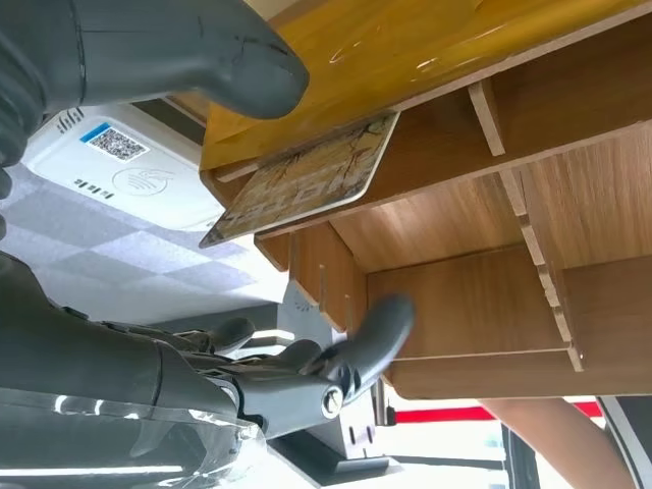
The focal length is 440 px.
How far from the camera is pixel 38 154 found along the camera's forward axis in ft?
0.691

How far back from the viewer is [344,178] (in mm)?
110

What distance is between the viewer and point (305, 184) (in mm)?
121

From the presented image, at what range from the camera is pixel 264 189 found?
13.6cm

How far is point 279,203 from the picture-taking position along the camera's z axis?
0.396 ft

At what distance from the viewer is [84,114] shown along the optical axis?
0.628 feet

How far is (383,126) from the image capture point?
0.418 feet

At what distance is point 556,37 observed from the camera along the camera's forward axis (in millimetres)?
110

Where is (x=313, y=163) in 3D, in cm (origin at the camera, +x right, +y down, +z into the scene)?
(-0.4, -2.4, 13.2)

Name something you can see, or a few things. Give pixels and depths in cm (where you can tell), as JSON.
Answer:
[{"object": "patterned card", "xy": [304, 178], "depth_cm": 12.5}, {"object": "white card reader", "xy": [121, 173]}, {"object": "wooden rack", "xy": [524, 204]}]
